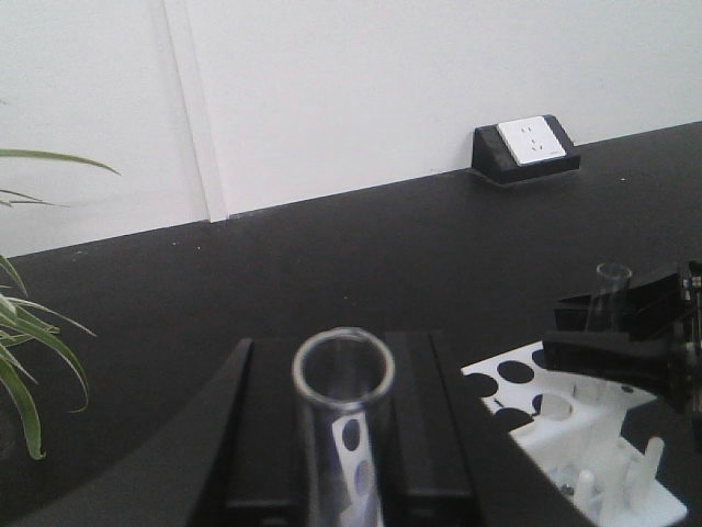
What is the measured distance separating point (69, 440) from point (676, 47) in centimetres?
109.1

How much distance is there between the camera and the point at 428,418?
0.089m

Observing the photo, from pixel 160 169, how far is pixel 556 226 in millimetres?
548

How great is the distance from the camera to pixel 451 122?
0.884m

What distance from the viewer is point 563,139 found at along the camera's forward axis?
2.934ft

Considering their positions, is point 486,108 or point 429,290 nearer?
point 429,290

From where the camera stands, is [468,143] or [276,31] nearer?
[276,31]

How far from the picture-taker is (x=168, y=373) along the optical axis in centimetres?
52.5

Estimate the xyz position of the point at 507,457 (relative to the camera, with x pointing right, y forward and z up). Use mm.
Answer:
(24, 79, -31)

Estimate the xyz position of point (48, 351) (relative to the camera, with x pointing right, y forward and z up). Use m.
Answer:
(-0.302, 0.566, -0.115)

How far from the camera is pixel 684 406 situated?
27.3 centimetres

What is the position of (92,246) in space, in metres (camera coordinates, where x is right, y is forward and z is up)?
(-0.345, 0.760, -0.008)

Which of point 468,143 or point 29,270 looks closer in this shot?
point 29,270

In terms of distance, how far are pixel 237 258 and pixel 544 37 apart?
60.0 centimetres

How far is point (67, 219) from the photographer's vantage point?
74.9 cm

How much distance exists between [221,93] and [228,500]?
2.368 ft

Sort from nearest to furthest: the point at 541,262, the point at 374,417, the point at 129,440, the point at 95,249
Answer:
the point at 374,417 → the point at 129,440 → the point at 541,262 → the point at 95,249

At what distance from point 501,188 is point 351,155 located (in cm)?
24.0

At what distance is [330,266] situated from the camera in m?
0.677

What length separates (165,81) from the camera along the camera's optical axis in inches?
28.05

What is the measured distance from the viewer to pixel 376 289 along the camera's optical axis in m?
0.627

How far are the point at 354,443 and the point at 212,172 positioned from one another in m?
0.736

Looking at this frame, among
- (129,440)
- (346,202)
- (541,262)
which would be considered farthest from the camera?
(346,202)
